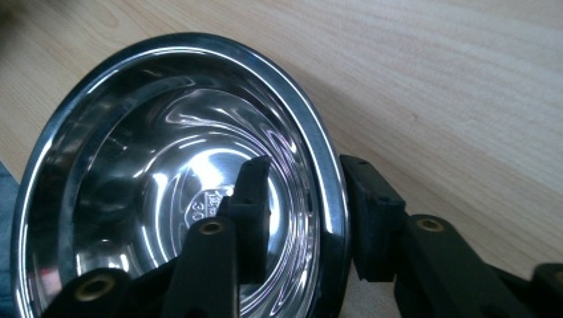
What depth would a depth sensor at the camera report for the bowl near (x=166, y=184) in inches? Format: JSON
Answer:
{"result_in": 5.3}
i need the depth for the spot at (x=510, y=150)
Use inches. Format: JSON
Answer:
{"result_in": 4.1}
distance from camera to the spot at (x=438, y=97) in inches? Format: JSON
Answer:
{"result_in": 4.6}
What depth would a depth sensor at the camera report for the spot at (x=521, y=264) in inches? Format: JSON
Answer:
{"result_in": 3.9}
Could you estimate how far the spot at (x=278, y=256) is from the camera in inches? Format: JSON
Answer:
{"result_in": 3.9}
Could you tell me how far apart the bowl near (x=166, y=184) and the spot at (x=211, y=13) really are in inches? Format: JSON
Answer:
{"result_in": 3.9}
